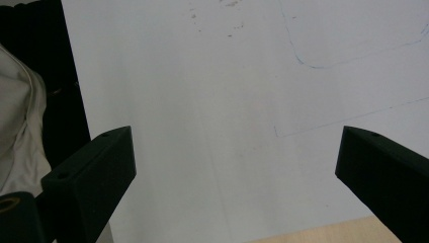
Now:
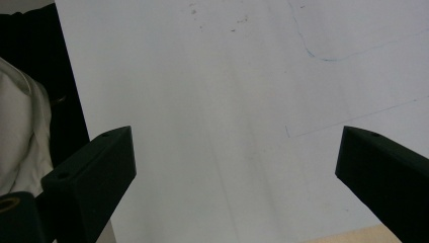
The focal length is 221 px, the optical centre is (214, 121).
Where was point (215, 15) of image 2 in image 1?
[213, 20]
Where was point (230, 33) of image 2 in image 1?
[227, 38]
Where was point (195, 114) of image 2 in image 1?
[191, 111]
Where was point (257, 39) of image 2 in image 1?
[252, 45]
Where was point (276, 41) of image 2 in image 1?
[269, 47]
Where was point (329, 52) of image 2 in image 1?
[317, 60]
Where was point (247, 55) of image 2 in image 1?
[242, 58]
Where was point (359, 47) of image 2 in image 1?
[344, 57]
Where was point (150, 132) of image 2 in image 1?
[147, 126]
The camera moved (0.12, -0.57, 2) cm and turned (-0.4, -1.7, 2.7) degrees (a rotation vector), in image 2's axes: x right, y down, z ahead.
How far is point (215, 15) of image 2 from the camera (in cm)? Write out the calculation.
Match in image 1: (213, 20)
Lens distortion: small
Without the rotation = (213, 20) rotated by (0.4, 1.7, -2.7) degrees = (215, 18)
Parallax in y = 18 - 15 = 3 px, too small to triangulate
Depth ≈ 29.4 cm
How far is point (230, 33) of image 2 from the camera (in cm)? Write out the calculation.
Match in image 1: (227, 38)
Lens distortion: small
Without the rotation = (227, 38) rotated by (0.4, 1.7, -2.7) degrees = (230, 35)
Parallax in y = 35 - 33 = 2 px, too small to triangulate
Depth ≈ 29.1 cm
